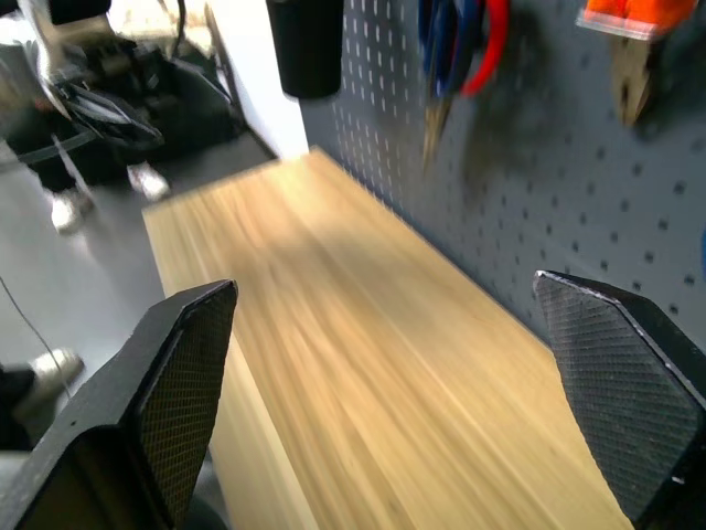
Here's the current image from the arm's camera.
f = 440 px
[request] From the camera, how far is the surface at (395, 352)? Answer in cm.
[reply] That's 38.3 centimetres.
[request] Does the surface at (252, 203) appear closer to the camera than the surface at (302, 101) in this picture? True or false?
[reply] false
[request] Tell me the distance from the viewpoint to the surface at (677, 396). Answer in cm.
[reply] Somewhere near 6.0 centimetres.
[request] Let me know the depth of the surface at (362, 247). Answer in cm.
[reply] That's 49.7 centimetres.
